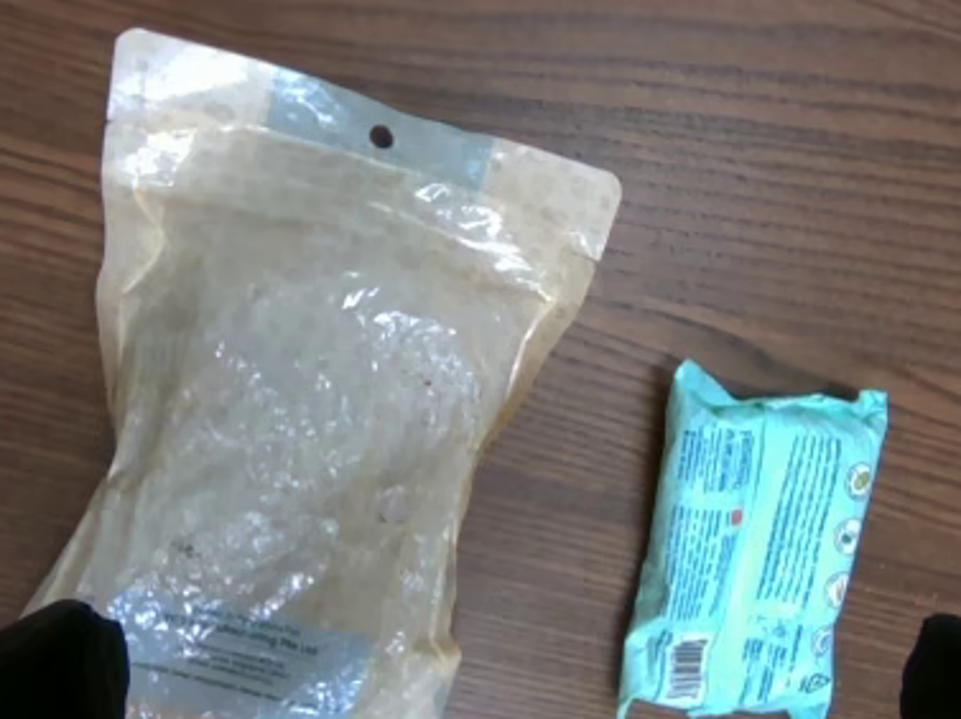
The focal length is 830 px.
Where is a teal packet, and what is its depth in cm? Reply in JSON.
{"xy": [771, 457], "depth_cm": 27.6}
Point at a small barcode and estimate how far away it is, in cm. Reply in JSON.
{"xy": [686, 679], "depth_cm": 28.8}
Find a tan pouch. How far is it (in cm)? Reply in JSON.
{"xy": [353, 246], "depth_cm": 25.0}
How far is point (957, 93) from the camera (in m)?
0.303
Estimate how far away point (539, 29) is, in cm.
28.2
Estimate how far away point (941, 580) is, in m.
0.317
